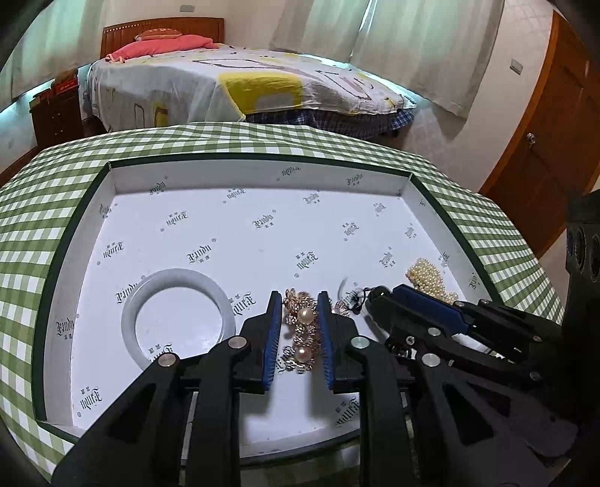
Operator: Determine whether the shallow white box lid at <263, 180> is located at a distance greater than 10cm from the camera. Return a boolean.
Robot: True
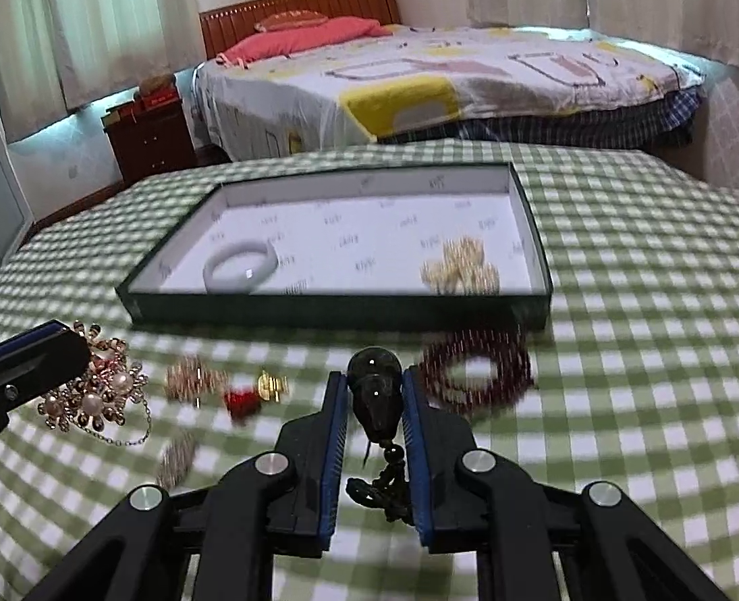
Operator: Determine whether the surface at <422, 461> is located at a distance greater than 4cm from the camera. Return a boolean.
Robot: True
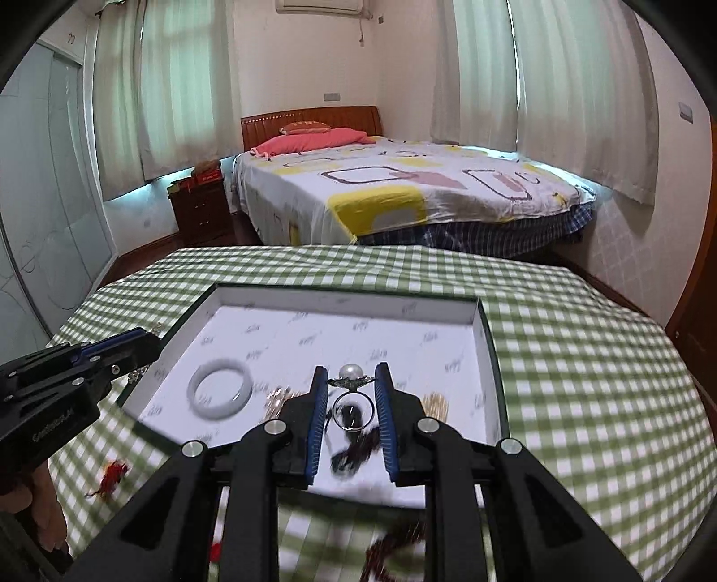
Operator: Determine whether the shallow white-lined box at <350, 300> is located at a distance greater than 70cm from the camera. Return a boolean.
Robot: False
